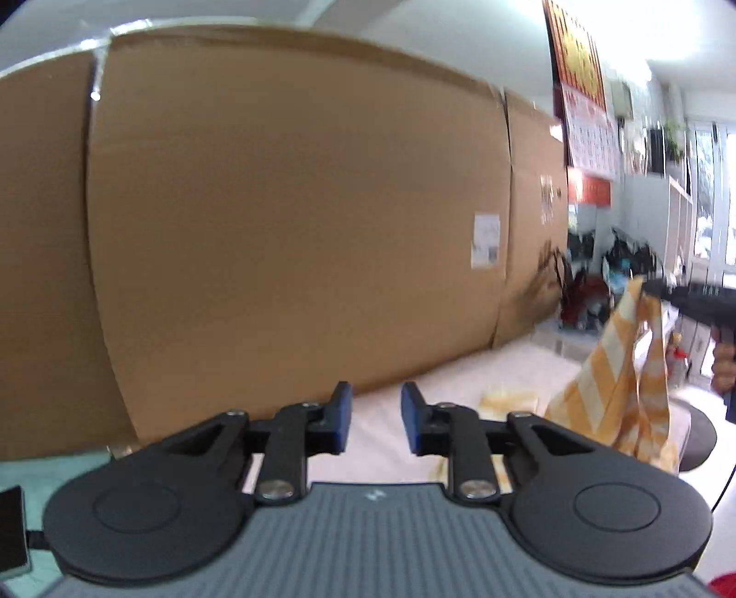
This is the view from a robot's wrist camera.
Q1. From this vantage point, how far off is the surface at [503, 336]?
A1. 731 millimetres

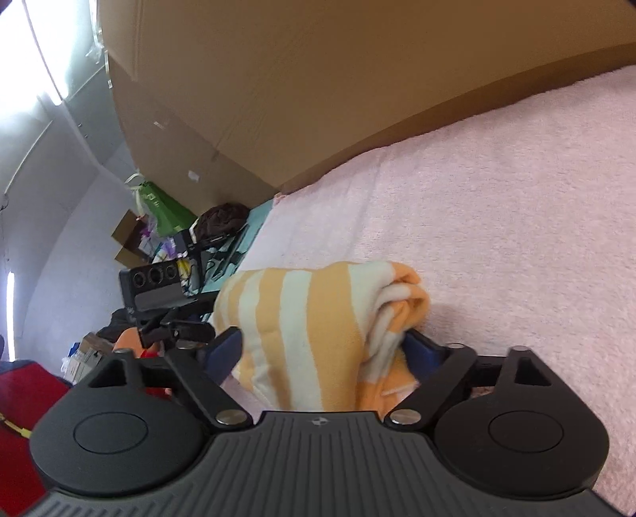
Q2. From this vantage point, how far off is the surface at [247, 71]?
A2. 300 millimetres

